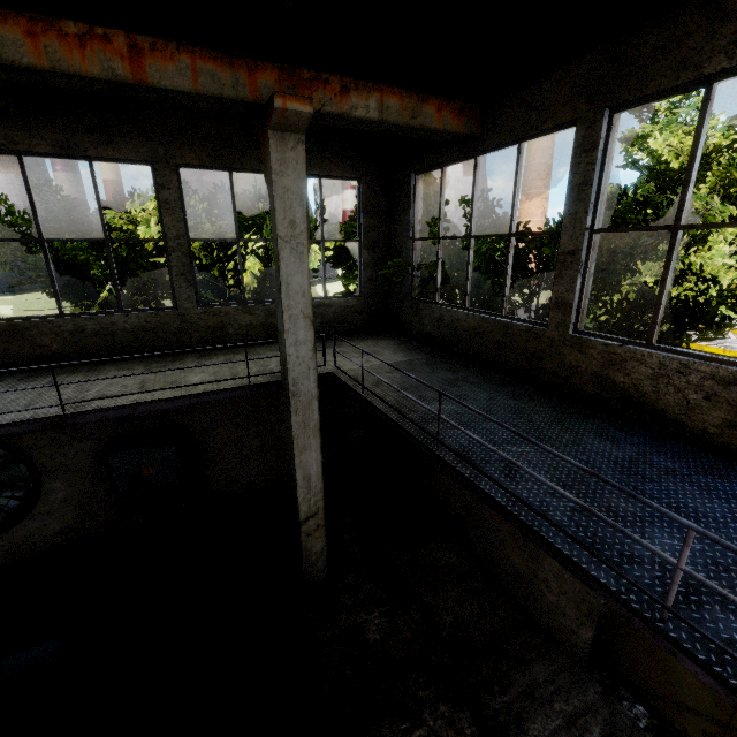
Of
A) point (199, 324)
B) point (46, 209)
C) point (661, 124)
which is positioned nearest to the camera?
point (199, 324)

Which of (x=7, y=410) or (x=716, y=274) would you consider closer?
(x=7, y=410)

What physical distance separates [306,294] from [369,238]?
13.1ft

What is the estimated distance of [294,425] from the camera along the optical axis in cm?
588

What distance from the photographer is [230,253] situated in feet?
39.7

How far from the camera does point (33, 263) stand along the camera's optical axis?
17453 millimetres

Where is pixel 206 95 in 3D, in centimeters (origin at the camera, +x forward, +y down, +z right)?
(423, -314, -186)

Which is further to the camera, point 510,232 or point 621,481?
point 510,232

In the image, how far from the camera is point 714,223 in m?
3.58

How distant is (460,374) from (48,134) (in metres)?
7.69

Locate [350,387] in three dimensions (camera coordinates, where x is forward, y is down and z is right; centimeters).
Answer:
(580, 30, -28)

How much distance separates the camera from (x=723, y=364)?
3.67 m

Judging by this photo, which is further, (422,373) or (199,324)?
(199,324)

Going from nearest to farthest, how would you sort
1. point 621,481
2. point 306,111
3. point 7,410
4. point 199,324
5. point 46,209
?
point 621,481 < point 306,111 < point 7,410 < point 199,324 < point 46,209

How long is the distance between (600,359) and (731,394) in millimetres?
1304

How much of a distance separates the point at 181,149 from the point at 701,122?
7.49m

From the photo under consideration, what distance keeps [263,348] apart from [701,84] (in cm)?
746

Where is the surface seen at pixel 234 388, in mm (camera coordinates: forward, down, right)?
(5793, 317, -2109)

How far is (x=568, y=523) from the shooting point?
9.43ft

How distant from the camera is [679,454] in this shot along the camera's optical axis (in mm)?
3812

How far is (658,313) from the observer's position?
162 inches

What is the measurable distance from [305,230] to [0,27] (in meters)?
3.31

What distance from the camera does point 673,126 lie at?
9.41 meters
